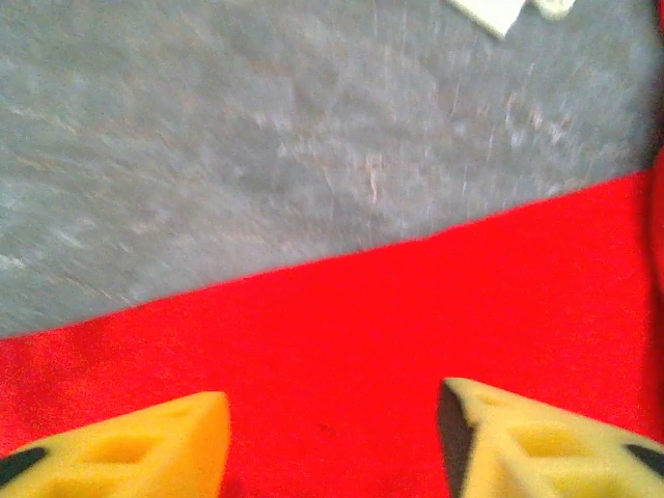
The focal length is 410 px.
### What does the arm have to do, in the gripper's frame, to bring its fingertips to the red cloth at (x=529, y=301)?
3.8 in right, then 1.5 in down, then 4.0 in forward

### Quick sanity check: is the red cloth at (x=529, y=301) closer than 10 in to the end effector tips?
yes

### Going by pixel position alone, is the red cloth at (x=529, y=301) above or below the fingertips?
above

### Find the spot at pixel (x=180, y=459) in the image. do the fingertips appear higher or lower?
higher

